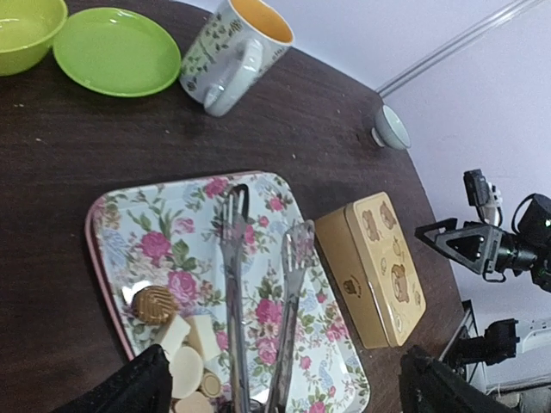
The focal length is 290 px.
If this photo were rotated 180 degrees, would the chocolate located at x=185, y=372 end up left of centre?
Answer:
No.
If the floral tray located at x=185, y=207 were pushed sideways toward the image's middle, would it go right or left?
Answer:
Right.
